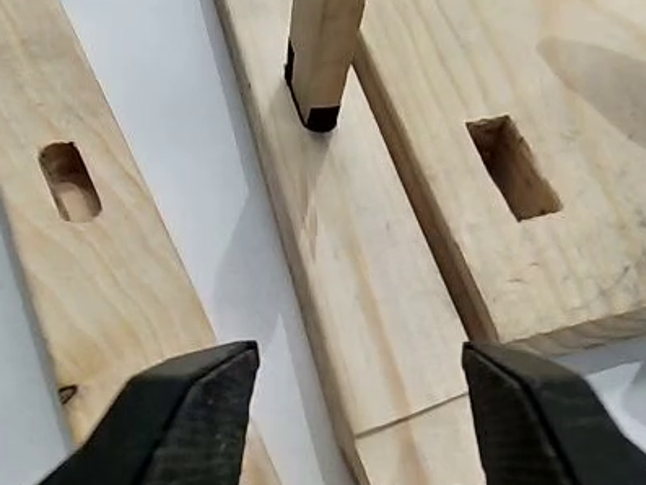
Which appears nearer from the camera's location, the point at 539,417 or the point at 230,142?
the point at 539,417

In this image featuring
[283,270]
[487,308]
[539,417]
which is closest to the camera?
[539,417]

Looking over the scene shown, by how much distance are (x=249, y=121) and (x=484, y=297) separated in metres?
0.107

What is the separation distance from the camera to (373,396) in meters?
0.109

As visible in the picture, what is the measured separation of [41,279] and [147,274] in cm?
2.5

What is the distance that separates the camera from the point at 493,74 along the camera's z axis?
168 mm

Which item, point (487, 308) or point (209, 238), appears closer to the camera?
point (487, 308)

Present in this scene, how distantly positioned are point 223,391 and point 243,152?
116 mm

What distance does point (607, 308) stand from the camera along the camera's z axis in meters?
0.118

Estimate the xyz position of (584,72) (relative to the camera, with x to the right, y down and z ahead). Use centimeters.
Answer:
(8.7, -5.5, 16.9)

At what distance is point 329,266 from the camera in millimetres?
129

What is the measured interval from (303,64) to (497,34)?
0.076 metres

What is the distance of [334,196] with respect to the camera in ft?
0.468

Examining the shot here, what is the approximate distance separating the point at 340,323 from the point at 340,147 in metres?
0.058

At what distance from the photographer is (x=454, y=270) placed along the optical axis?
0.129 meters

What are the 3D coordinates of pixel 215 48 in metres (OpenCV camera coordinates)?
(-0.042, -0.075, 0.214)

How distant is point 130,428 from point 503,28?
178mm

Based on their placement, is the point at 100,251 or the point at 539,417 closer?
the point at 539,417

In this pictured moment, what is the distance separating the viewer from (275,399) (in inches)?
4.98

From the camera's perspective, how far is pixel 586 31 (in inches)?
7.18

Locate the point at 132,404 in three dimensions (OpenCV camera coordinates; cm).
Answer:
(-2.6, 2.2, 6.6)

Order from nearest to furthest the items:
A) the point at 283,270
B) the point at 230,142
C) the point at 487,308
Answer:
the point at 487,308 → the point at 283,270 → the point at 230,142

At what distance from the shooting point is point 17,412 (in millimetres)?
126
